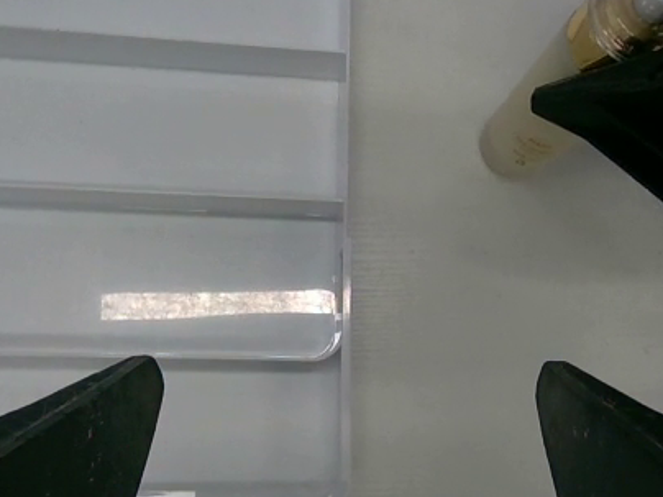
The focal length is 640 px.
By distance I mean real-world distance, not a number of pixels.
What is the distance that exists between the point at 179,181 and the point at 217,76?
63 mm

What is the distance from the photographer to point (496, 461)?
335 millimetres

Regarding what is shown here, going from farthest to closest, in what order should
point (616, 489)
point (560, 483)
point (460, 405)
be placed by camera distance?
1. point (460, 405)
2. point (560, 483)
3. point (616, 489)

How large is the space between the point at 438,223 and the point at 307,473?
153 mm

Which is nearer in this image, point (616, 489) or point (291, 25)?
point (616, 489)

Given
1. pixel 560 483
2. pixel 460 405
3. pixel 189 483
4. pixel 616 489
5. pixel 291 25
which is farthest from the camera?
pixel 291 25

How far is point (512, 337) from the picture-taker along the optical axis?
13.79 inches

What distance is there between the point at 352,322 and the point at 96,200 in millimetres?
147

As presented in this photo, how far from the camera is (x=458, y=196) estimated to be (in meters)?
0.36

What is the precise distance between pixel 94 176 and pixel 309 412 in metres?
0.17

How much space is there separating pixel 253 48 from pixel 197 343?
165 millimetres

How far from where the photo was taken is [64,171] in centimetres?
34.5

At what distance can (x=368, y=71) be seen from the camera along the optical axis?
375 mm

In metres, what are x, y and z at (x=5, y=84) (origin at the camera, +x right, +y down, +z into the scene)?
(-0.170, -0.085, 0.351)

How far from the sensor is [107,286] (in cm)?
33.5

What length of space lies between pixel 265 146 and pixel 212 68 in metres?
0.05

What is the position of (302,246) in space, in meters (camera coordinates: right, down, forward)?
(-0.015, 0.000, 0.348)

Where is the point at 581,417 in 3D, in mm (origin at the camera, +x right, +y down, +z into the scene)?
(47, 31, 114)

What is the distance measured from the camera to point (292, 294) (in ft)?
1.12

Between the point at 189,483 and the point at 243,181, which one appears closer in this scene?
the point at 189,483

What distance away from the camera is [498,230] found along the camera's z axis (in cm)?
36.2

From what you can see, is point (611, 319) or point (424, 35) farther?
point (424, 35)

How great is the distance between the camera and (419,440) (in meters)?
0.33
